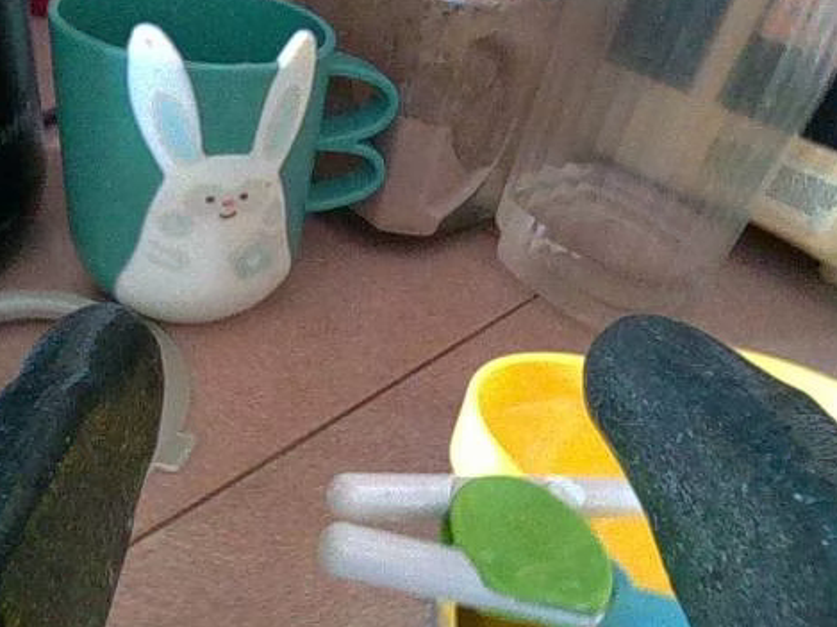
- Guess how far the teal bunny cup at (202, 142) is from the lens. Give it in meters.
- Roughly 0.191 m from the viewpoint.
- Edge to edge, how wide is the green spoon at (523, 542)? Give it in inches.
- Something like 1.0 in.
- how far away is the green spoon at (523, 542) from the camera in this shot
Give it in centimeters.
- That's 11.1 cm.
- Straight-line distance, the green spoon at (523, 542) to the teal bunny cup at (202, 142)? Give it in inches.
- About 5.1 in, straight-line.
